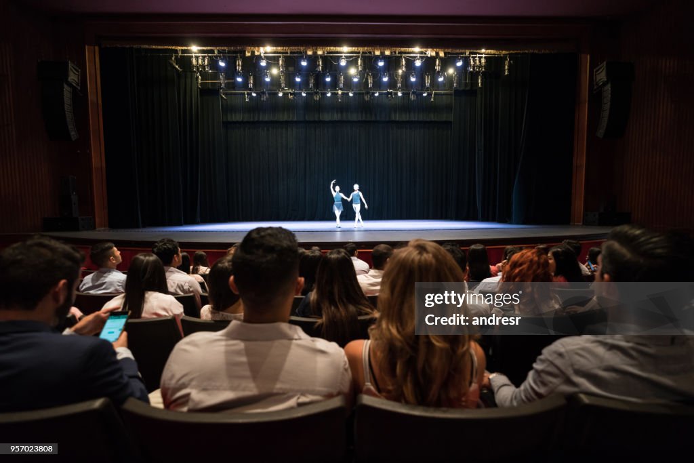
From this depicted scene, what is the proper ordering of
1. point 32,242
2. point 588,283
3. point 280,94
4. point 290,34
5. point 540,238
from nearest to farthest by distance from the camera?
point 32,242 → point 588,283 → point 540,238 → point 290,34 → point 280,94

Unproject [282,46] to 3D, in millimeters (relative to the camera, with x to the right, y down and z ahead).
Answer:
(-1371, -3959, 9289)

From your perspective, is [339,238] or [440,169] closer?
[339,238]

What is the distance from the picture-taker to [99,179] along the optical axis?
9648 millimetres

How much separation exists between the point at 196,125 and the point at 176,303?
35.6 ft

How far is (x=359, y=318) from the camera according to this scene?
2189mm

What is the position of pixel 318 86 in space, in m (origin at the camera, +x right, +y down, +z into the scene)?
(-0.82, -4.13, 12.38)

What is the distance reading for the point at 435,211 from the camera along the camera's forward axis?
47.0 ft

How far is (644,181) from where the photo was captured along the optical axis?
915 centimetres

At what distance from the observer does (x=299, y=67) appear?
1093 centimetres

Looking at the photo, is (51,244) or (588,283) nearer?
(51,244)

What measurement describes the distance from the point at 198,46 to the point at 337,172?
243 inches

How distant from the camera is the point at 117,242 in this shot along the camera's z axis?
7238 millimetres

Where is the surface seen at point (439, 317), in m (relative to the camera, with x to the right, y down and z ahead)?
(0.27, 0.25, 1.28)

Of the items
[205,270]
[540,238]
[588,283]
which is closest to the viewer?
[588,283]

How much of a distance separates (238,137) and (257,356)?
518 inches

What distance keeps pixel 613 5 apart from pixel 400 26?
4149 millimetres

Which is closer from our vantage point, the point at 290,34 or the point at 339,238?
the point at 339,238

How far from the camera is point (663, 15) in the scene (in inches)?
332

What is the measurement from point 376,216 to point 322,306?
40.1 ft

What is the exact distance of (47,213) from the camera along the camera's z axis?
8.98 meters

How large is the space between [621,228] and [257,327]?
3.86 ft

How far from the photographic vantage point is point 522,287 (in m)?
2.50
